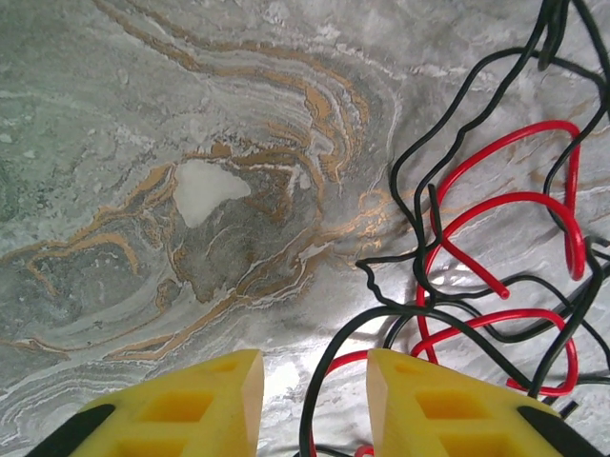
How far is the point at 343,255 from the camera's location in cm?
11.9

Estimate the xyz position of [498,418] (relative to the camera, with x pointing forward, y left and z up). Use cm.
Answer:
(6.0, -3.1, -3.1)

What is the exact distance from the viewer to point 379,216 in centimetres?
11.8

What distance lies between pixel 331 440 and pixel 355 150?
0.10 meters

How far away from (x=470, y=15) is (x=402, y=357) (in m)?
0.10

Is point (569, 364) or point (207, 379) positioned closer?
point (207, 379)

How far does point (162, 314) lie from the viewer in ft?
0.37

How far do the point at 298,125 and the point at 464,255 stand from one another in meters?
0.07

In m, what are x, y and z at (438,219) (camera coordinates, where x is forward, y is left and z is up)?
(0.119, -0.041, 0.003)

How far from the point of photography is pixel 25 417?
11.3cm

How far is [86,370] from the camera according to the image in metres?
0.11

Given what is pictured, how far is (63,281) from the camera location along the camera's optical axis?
0.354 ft

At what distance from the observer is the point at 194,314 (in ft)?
0.38

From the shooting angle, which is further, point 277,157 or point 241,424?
point 277,157

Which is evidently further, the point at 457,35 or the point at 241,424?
the point at 457,35

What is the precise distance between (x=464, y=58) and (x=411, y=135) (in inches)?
1.11

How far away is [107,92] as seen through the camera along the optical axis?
0.10 m
